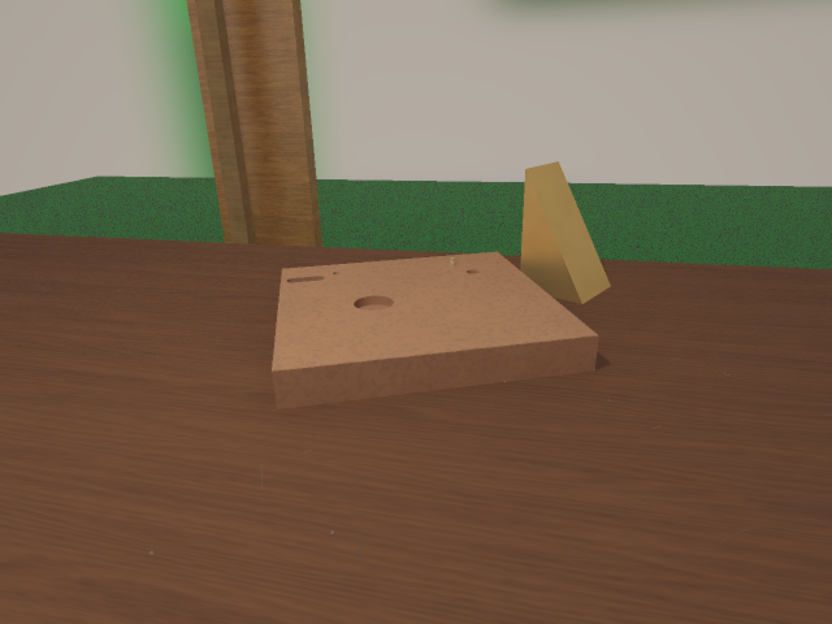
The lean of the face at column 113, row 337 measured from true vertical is 90°.
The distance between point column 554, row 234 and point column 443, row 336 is 18.0 centimeters.
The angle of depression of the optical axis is 22°.
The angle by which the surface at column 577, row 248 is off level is 60°.
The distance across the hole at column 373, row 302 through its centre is 3.1 centimeters.
